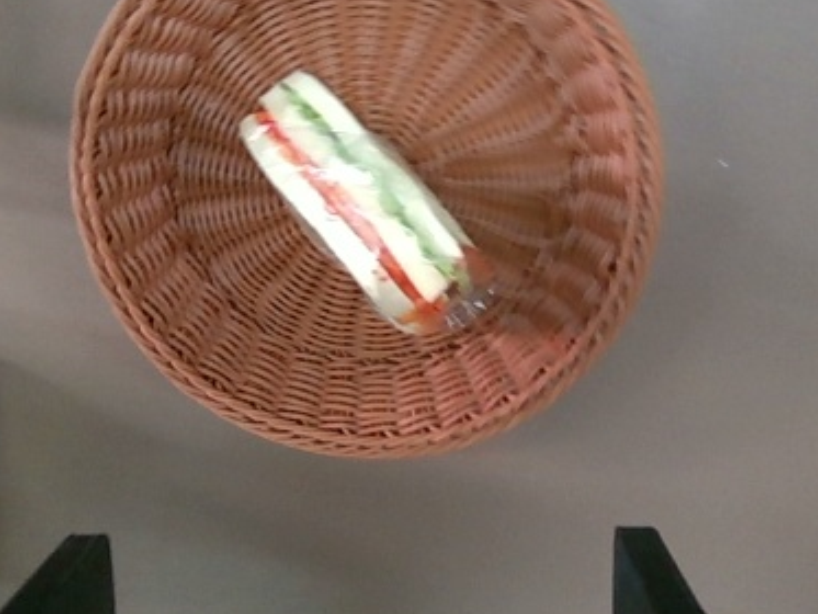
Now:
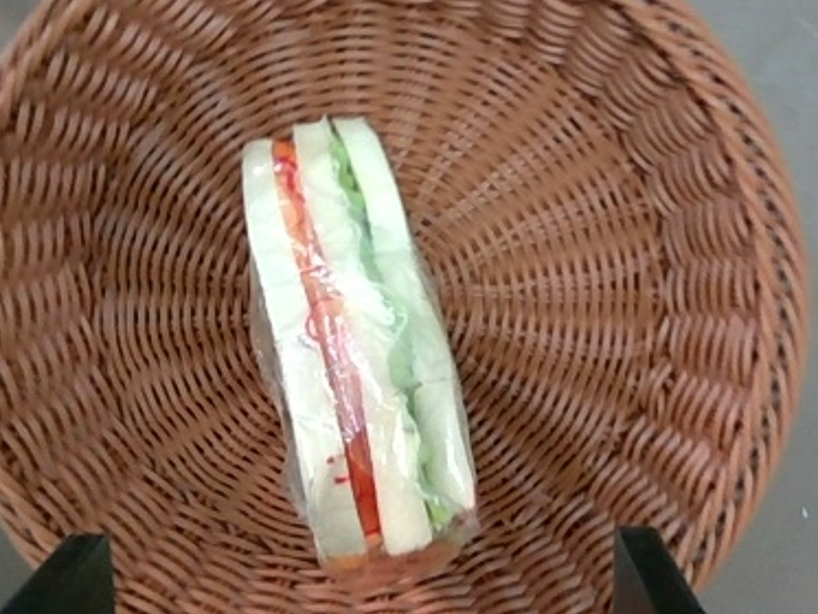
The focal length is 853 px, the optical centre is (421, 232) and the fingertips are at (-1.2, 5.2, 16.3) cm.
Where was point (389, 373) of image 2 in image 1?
[383, 209]
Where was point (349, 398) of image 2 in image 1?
[368, 234]
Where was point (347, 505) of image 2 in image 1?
[394, 289]
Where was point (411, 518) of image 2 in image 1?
[431, 278]
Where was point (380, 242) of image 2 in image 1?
[345, 139]
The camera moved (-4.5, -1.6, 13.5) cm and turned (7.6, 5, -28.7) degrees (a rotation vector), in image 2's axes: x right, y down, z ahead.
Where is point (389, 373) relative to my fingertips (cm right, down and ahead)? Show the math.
Same point in image 1: (383, 209)
Lens distortion: small
Without the rotation = (383, 209) rotated by (-7.6, -5, 28.7) degrees = (299, 284)
Parallax in x = 299 - 389 = -90 px
Pixels from centre = 299 - 421 = -122 px
Depth = (focal length · move right - pixels from centre · move ahead) / parallax = (853 · (-4.5) - (-122) · 13.5) / (-90) = (-3838.5 - (-1647)) / (-90) = -2191.5 / (-90) = 24.4 cm
Right of the camera = (x - centre x) · depth / focal length = (389 - 421) · 24.4 / 853 = -0.9 cm
Down from the camera = (y - centre y) · depth / focal length = (373 - 232) · 24.4 / 853 = 4.0 cm
Offset = (right, down, depth) - fingertips = (-0.9, 4.0, 24.4) - (-1.2, 5.2, 16.3) = (0.3, -1.2, 8.1) cm
If I closed now, would that point be between the fingertips? no
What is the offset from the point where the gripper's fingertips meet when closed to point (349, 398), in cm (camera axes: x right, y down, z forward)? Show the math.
Same point in image 1: (368, 234)
Lens distortion: small
Without the rotation = (368, 234) rotated by (-7.6, -5, 28.7) degrees = (273, 299)
Parallax in y = 299 - 398 = -99 px
Pixels from centre = 299 - 232 = 67 px
Depth = (focal length · move down - pixels from centre · move ahead) / parallax = (853 · (-1.6) - 67 · 13.5) / (-99) = (-1364.8 - 904.5) / (-99) = -2269.3 / (-99) = 22.9 cm
Right of the camera = (x - centre x) · depth / focal length = (349 - 421) · 22.9 / 853 = -1.9 cm
Down from the camera = (y - centre y) · depth / focal length = (398 - 232) · 22.9 / 853 = 4.5 cm
Offset = (right, down, depth) - fingertips = (-1.9, 4.5, 22.9) - (-1.2, 5.2, 16.3) = (-0.7, -0.7, 6.6) cm
If I closed now, would that point be between the fingertips? no
